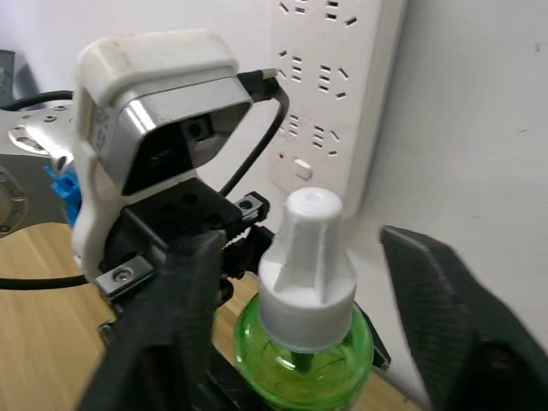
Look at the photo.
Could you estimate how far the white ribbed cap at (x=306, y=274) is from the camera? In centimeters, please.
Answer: About 8.7 cm.
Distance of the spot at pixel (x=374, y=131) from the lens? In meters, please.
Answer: I'd say 0.221 m.
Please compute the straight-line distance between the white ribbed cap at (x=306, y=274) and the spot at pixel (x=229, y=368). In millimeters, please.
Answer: Somewhere around 40 mm.
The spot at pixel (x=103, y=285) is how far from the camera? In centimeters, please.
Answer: About 11.4 cm from the camera.
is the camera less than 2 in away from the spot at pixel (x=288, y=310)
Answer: No.
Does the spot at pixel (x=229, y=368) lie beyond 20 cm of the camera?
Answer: No.
